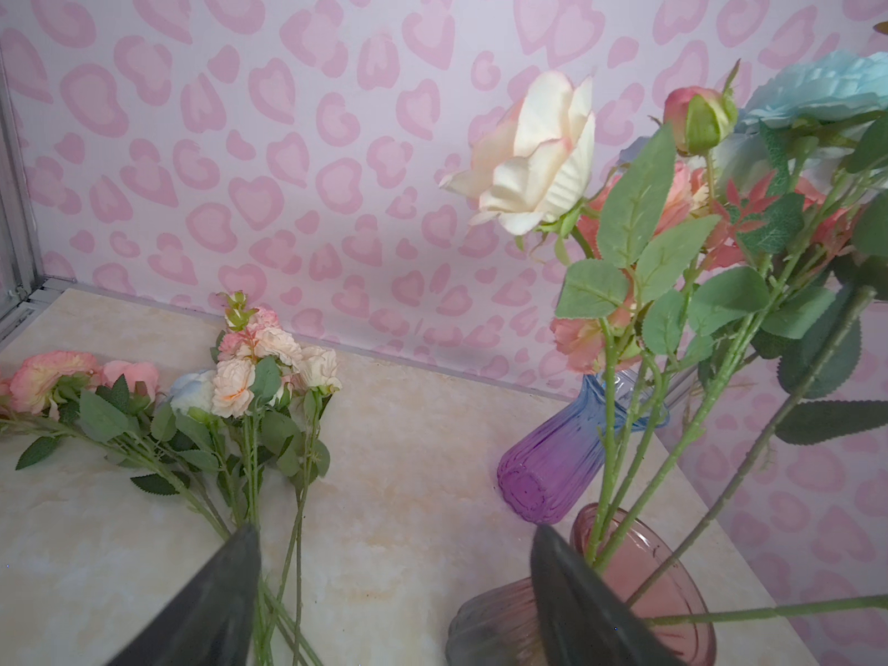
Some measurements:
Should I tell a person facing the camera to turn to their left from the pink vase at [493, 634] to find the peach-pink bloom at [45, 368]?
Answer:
No
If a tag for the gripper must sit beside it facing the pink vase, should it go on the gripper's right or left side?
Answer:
Right
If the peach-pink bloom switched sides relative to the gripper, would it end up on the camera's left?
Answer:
No
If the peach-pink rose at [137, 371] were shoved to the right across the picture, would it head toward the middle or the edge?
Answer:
The middle
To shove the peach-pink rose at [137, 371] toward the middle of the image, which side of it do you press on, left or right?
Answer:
Left
